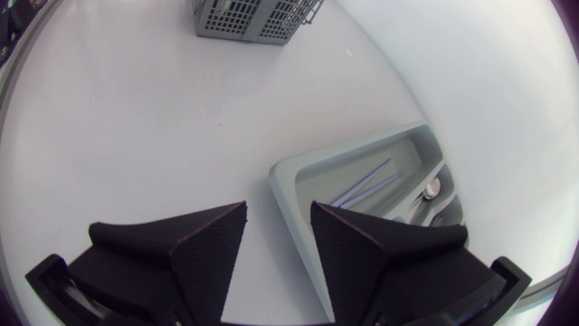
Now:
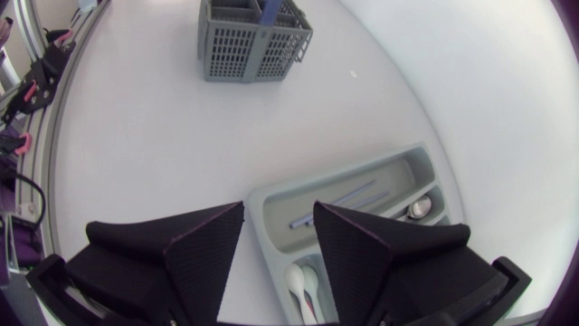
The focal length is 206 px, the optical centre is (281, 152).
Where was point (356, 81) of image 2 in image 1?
[354, 59]
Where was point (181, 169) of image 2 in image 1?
[165, 137]
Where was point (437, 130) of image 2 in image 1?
[427, 116]
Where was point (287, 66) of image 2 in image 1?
[294, 28]
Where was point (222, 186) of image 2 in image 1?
[226, 160]
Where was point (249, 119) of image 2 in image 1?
[253, 80]
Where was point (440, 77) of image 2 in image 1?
[429, 64]
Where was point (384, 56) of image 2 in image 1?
[371, 43]
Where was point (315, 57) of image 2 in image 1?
[312, 31]
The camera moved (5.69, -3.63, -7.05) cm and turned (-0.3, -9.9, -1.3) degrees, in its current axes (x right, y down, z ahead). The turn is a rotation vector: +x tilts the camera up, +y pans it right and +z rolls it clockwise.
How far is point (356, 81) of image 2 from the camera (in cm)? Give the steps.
Match in image 1: (354, 59)
Lens distortion: too large to triangulate
Depth ≈ 44.1 cm
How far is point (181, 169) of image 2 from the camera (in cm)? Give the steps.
Match in image 1: (165, 137)
Lens distortion: too large to triangulate
Depth ≈ 23.7 cm
